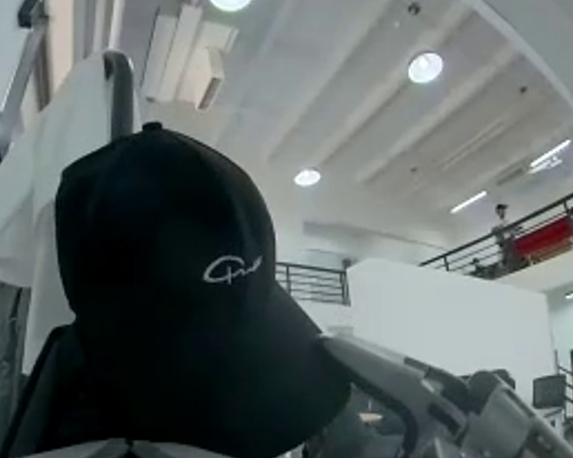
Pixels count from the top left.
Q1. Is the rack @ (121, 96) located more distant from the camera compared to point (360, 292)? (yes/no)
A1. no

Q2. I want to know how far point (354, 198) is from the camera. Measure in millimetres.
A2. about 9174 millimetres

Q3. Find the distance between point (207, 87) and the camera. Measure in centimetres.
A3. about 429 centimetres

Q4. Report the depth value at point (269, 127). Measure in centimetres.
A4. about 719 centimetres

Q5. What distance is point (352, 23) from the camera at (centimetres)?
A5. about 529 centimetres

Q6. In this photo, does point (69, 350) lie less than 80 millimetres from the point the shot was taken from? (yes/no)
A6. no

